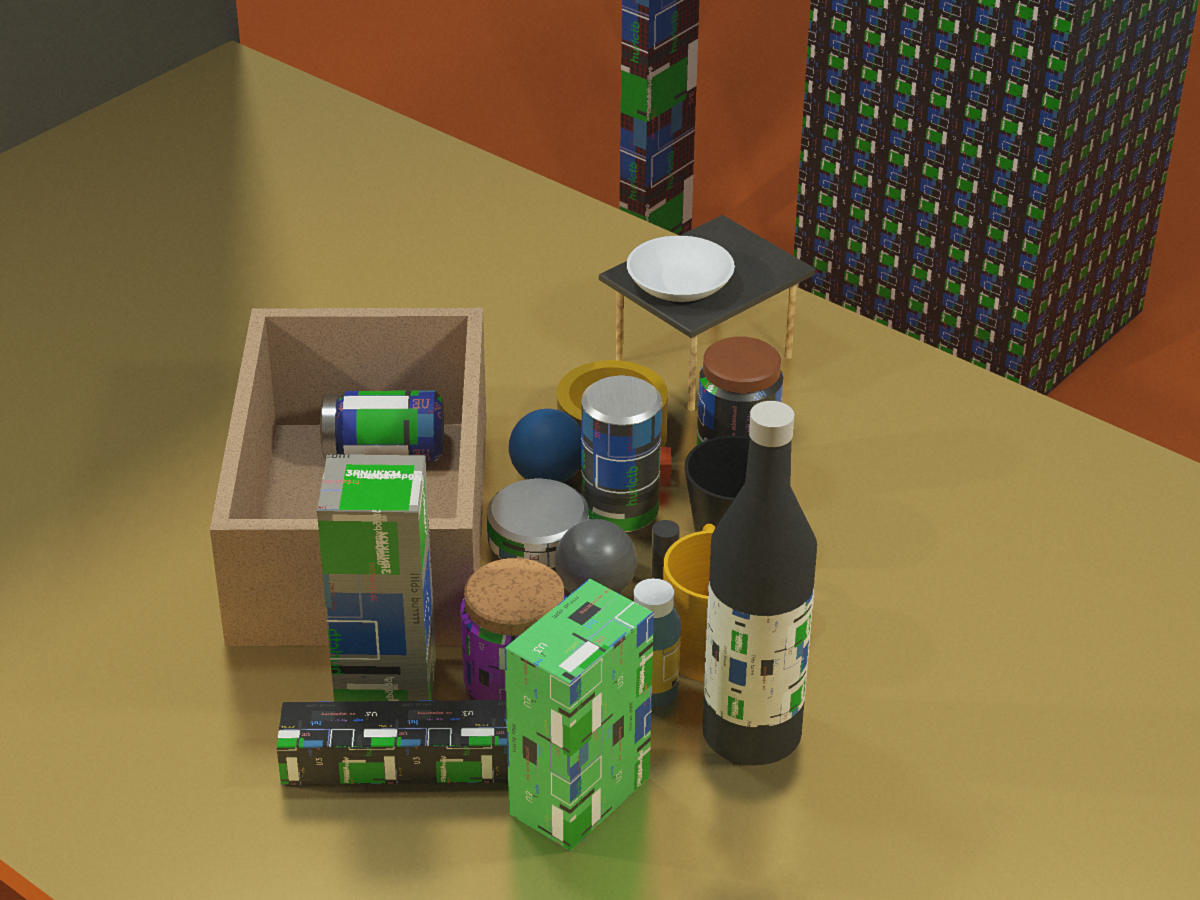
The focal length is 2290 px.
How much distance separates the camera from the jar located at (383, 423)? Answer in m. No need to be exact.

2.0 m.

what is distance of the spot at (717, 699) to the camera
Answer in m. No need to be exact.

About 1.7 m.

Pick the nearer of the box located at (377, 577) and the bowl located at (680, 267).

It looks like the box is nearer.

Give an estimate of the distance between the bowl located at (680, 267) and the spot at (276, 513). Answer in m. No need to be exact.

Estimated: 0.4 m.

